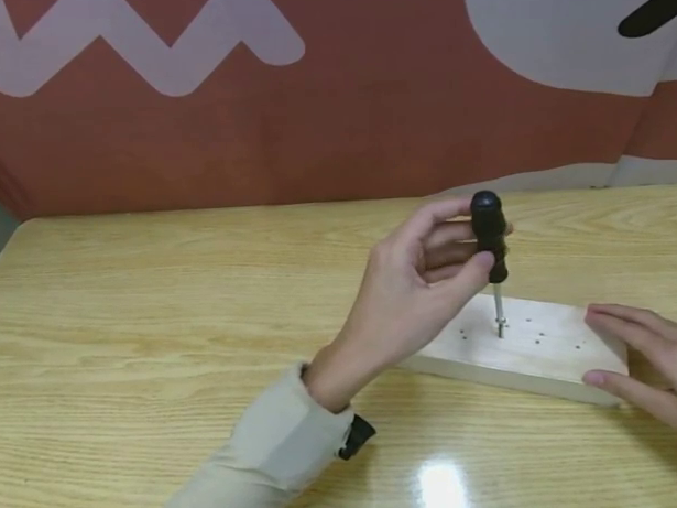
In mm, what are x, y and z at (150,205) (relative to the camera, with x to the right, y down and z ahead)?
(-244, -69, 675)

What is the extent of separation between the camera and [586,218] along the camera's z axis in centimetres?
56.3

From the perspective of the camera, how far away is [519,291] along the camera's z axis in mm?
513

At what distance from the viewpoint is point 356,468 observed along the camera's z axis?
42.8 cm

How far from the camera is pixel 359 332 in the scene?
0.327m

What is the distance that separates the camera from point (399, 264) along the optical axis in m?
0.320

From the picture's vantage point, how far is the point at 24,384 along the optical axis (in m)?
0.534

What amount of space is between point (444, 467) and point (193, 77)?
423 millimetres

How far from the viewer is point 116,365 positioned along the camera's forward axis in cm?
52.9

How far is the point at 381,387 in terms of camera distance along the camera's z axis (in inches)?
18.36

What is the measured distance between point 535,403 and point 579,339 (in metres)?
0.070

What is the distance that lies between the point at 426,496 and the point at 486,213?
0.253 meters

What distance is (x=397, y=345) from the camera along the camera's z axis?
31.7 cm

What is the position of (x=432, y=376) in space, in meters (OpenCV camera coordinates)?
(0.085, 0.123, 0.468)

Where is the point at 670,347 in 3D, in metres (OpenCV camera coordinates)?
(0.231, 0.073, 0.362)

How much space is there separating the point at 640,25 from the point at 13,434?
2.215 feet

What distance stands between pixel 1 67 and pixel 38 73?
0.032 meters

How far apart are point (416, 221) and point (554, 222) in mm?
304
